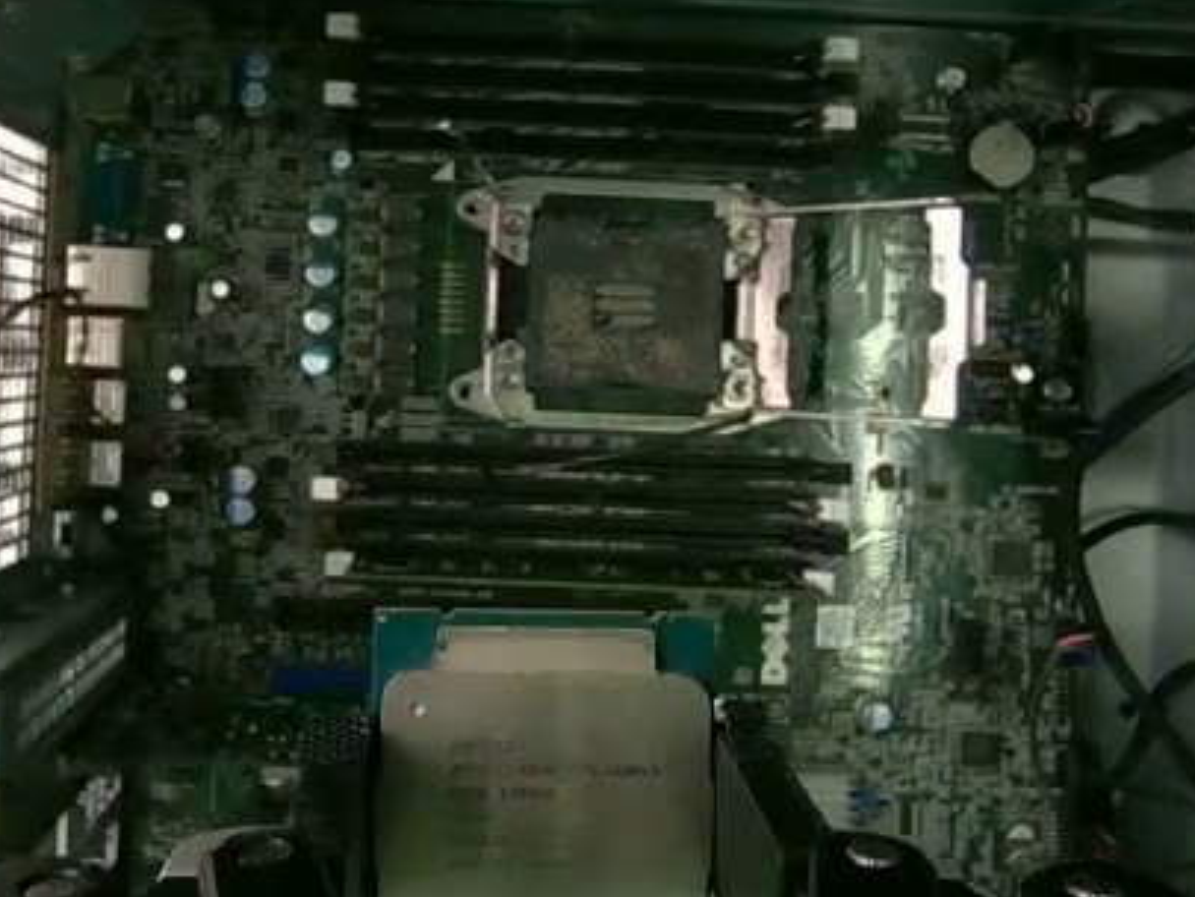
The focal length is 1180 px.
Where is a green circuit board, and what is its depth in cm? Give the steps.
Pixel: (343, 452)
Opposite edges: (125, 437), (1058, 462)
Size in the image = sqrt((1058 - 125)^2 + (462 - 437)^2) = 933 px
Physical size: about 28.3 cm
Depth = focal length * physical size / size in the image = 1180 * 28.3 / 933 = 35.8 cm
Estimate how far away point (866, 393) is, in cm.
35.3
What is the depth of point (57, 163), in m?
0.327
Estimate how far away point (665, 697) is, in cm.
15.0
